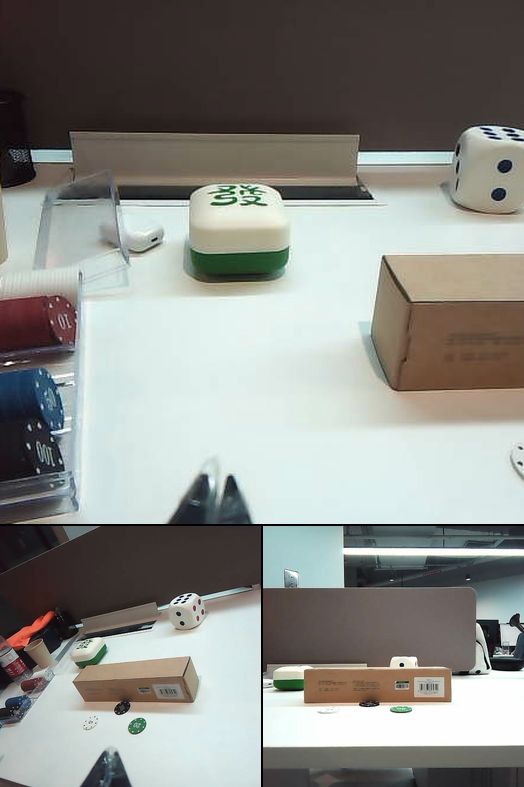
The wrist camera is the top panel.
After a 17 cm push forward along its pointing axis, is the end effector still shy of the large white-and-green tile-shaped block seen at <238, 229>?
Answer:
Yes
